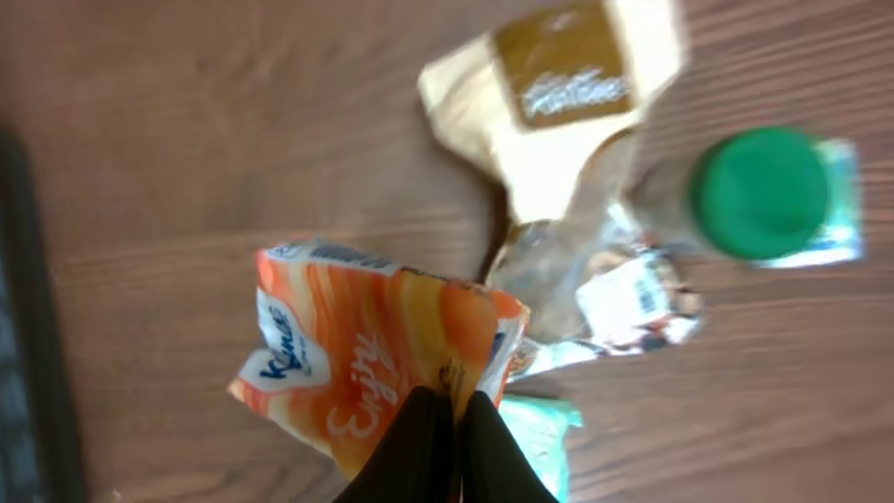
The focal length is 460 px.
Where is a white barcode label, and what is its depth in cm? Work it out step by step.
Position in the image: (622, 298)
Edges: (610, 272), (639, 337)
Apparent size = sqrt((639 - 610)^2 + (337 - 272)^2) = 71 px
Actual size: about 4.6 cm
Distance = focal length * actual size / apparent size = 460 * 4.6 / 71 = 29.8 cm
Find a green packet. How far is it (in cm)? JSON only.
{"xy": [538, 418], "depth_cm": 28.4}
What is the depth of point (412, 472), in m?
0.06
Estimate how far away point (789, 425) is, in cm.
30.7
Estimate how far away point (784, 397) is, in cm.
30.7
